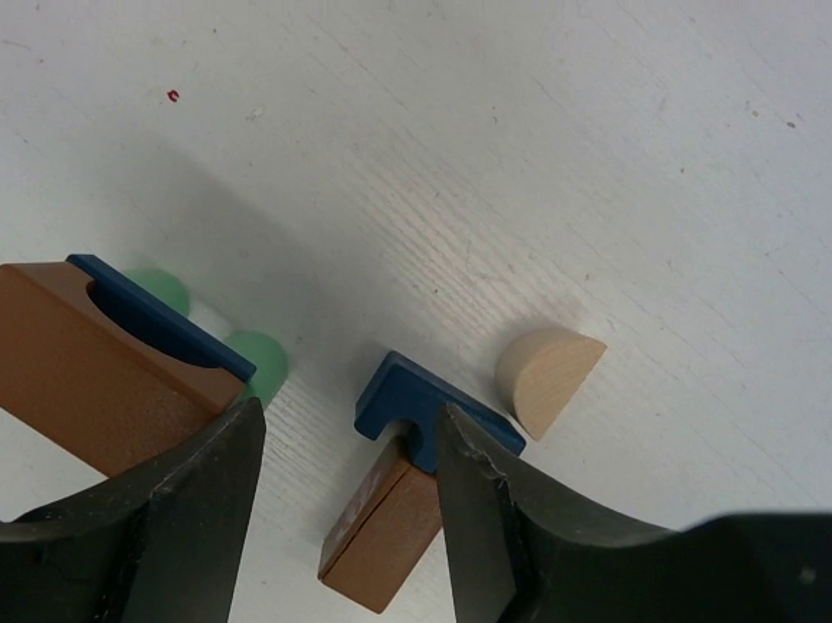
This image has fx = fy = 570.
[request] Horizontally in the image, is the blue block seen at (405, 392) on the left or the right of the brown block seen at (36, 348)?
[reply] right
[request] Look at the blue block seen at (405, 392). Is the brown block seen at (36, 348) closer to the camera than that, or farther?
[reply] closer
